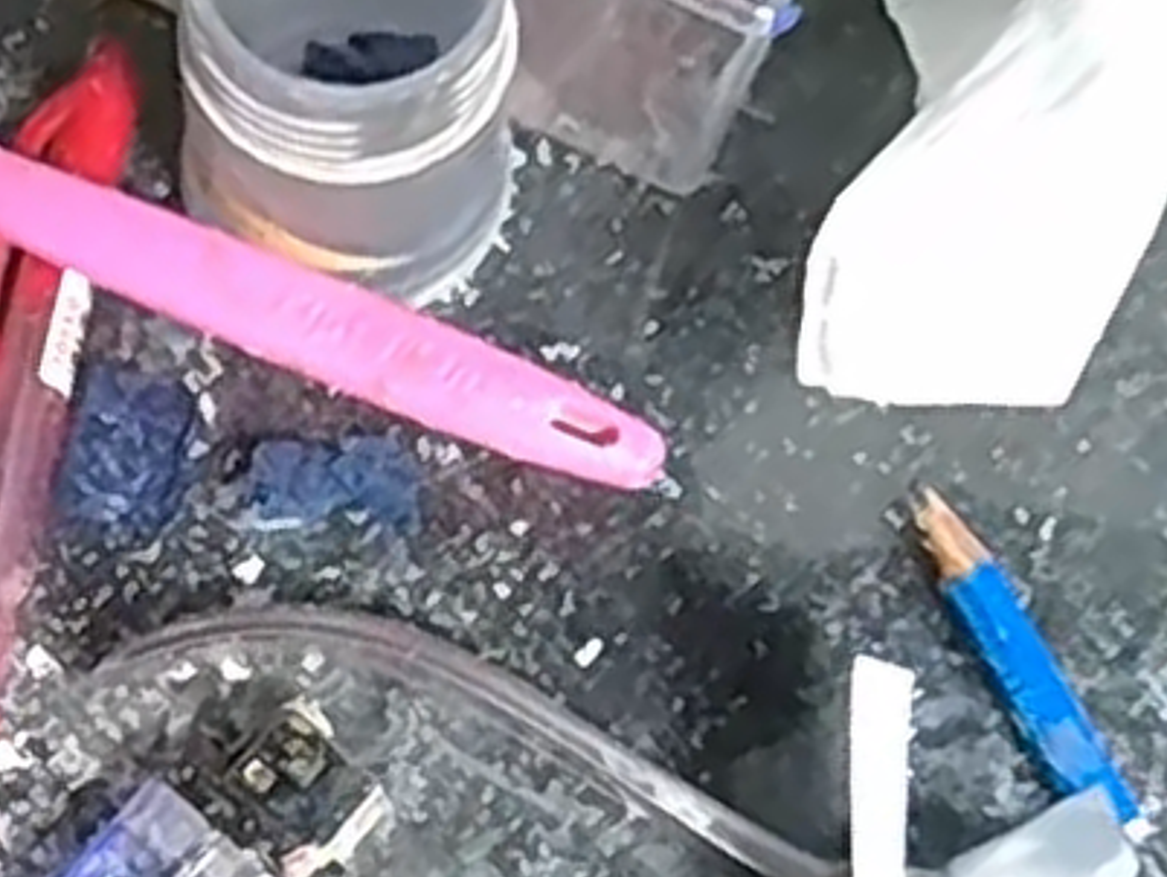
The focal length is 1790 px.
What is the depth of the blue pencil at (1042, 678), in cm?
22.3
